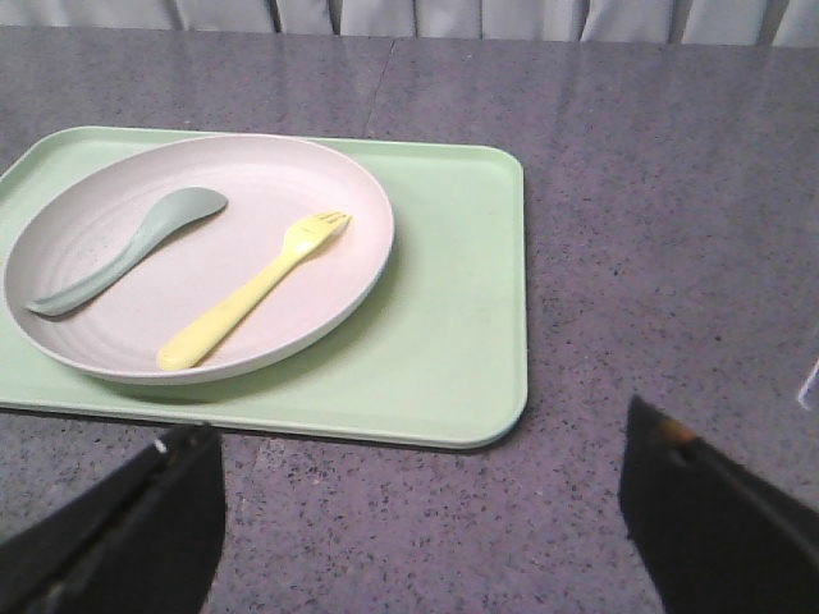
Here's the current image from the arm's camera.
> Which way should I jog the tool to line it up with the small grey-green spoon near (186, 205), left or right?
Left
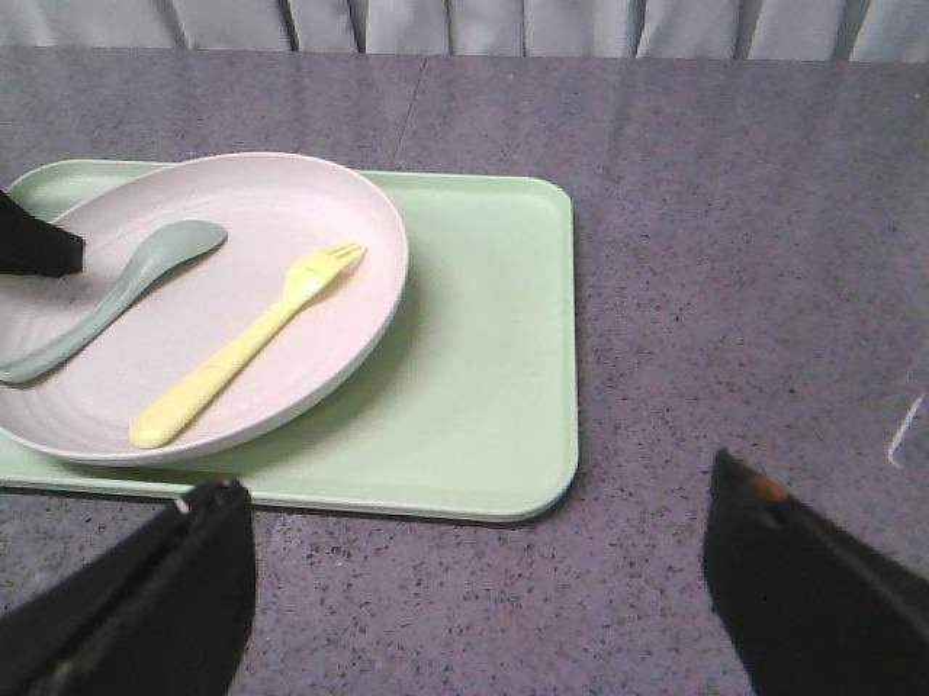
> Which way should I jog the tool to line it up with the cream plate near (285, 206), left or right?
Left
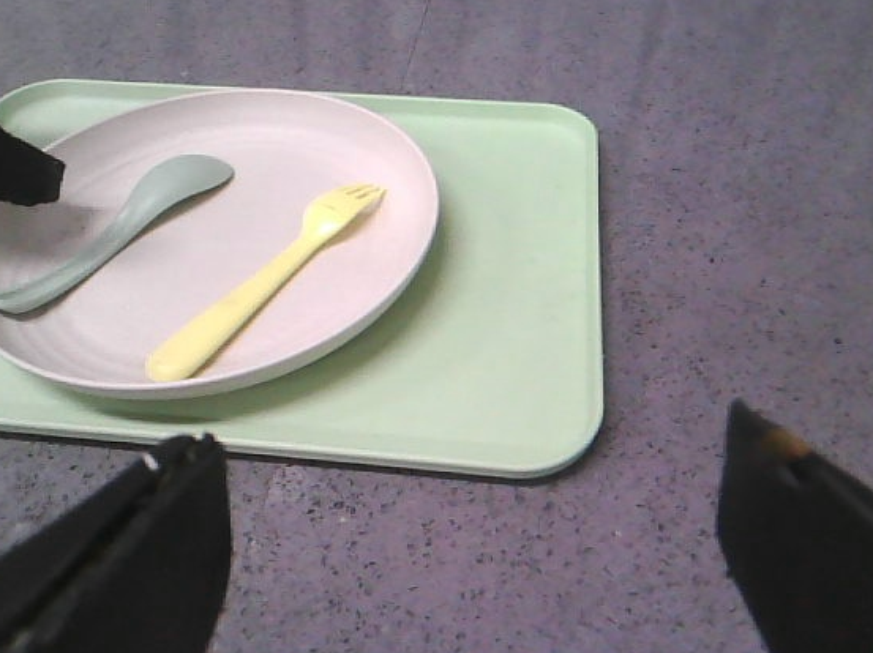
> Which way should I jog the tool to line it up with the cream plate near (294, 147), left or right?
Left
